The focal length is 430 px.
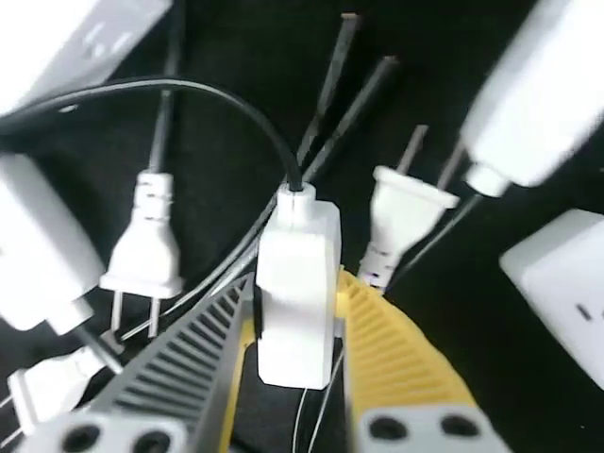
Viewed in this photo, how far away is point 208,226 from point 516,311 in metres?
0.105

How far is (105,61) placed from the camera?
123 mm

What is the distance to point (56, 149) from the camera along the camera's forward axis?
0.138 m

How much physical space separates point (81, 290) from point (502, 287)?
135 millimetres

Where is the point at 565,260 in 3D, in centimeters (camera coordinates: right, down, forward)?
(7.5, 1.1, 11.9)

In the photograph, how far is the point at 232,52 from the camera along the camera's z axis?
5.08 inches

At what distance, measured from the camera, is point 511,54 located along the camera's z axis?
0.116 metres

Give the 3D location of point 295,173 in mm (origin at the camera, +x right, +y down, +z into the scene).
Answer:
(1, -13, 110)

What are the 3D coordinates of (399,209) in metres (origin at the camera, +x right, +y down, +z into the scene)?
(0.031, -0.004, 0.125)

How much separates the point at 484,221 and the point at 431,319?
36 millimetres

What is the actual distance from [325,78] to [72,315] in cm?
11.0

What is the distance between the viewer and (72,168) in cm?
13.9

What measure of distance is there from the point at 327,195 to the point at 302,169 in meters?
0.012

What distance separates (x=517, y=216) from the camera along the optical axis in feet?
0.440

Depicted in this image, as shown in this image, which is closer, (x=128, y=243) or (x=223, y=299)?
(x=223, y=299)

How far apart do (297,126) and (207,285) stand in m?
0.061

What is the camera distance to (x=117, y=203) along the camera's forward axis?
5.54 inches

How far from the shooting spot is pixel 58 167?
140mm

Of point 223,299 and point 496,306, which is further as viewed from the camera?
point 496,306

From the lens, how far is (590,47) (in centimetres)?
9.4
